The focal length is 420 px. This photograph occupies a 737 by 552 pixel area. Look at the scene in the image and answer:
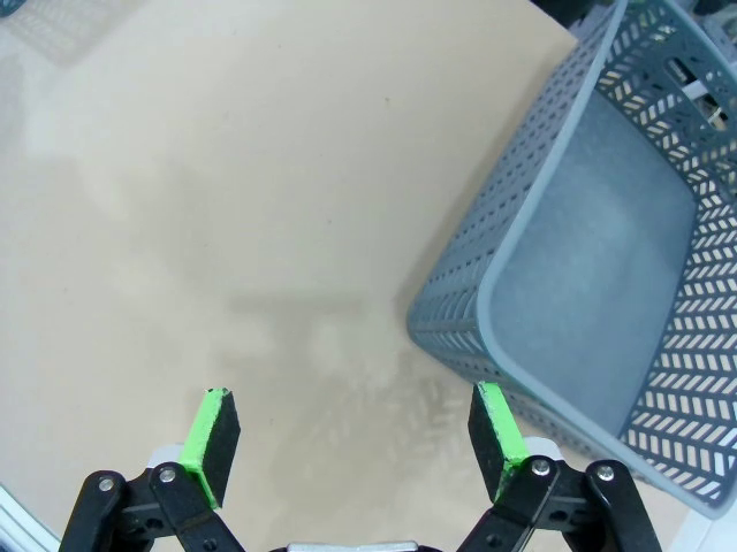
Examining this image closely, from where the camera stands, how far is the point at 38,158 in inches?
8.63

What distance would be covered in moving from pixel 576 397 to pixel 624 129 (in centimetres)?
23.9

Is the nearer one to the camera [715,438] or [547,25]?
[715,438]

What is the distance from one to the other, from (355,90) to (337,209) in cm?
8.9

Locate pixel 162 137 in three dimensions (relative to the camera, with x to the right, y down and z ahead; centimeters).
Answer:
(-13.4, -9.7, 23.9)

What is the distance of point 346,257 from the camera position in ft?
0.830

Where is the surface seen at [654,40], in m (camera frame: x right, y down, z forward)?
(0.222, -0.191, 0.228)

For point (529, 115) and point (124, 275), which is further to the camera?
point (529, 115)

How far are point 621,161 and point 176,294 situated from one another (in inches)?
14.02

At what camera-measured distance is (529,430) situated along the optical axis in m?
0.264

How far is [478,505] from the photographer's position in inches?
9.91

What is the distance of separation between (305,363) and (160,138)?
173 millimetres

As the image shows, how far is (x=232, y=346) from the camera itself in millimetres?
235

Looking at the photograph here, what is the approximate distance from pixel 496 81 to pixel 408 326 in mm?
204

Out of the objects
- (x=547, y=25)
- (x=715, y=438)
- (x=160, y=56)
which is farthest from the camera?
(x=547, y=25)

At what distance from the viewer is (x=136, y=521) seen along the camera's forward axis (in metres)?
0.080

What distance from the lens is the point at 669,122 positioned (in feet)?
0.924

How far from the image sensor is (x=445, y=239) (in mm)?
266

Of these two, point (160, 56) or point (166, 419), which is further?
point (160, 56)

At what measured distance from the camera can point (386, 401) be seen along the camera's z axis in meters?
0.248

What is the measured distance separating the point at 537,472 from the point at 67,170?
0.305m

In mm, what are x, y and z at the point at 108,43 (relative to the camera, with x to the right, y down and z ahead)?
(-198, -186, 237)

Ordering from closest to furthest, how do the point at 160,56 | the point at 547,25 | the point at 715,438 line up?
the point at 715,438
the point at 160,56
the point at 547,25
